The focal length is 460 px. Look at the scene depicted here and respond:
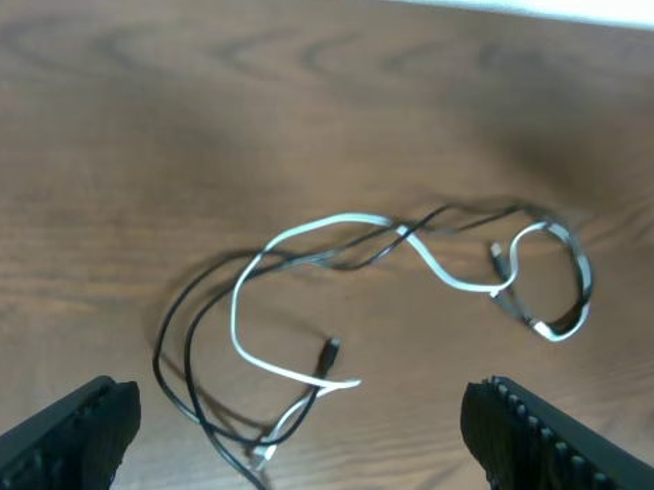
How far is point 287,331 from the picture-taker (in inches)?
15.66

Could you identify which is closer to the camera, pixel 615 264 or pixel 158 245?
pixel 158 245

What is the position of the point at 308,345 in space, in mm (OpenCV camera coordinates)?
(-17, 89, 401)

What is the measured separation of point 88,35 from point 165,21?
0.076 metres

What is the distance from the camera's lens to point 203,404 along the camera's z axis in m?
0.357

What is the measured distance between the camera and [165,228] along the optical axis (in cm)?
38.8

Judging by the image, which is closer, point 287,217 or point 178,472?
point 178,472

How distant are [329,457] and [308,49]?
1.355ft

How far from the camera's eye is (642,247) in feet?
1.917

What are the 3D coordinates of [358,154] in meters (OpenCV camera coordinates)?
(0.032, -0.096, 0.481)

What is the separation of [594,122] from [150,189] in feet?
1.907

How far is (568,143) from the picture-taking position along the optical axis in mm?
598

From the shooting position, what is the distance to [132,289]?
1.193ft

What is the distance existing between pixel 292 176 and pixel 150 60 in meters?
0.178

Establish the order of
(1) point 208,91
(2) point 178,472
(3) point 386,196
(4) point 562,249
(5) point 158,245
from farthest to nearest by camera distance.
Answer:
(4) point 562,249
(3) point 386,196
(1) point 208,91
(5) point 158,245
(2) point 178,472

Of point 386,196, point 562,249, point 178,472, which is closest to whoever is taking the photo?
point 178,472

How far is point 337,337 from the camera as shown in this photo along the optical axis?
1.353ft

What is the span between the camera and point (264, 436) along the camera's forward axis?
14.39 inches

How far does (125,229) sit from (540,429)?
36.7 centimetres

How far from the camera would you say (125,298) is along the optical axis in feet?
1.181

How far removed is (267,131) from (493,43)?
35.6 cm

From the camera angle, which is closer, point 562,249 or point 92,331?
point 92,331

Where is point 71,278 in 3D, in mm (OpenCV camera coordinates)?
(-204, 27, 351)
